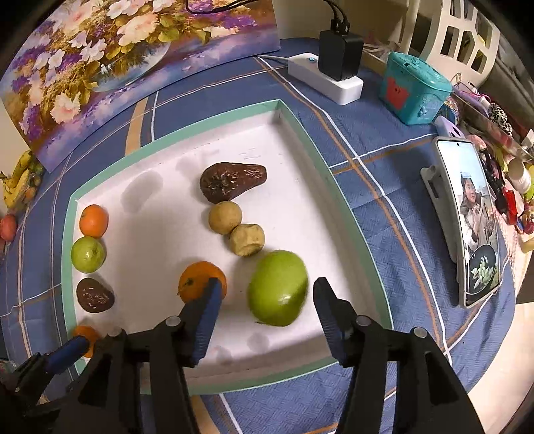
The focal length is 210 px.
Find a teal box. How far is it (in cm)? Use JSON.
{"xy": [414, 91], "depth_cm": 15.0}
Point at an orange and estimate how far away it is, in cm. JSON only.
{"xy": [193, 279], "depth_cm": 12.3}
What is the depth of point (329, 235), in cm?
15.6
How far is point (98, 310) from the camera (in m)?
0.133
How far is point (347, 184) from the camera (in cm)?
17.2
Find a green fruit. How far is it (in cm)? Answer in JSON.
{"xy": [279, 283], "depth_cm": 11.4}
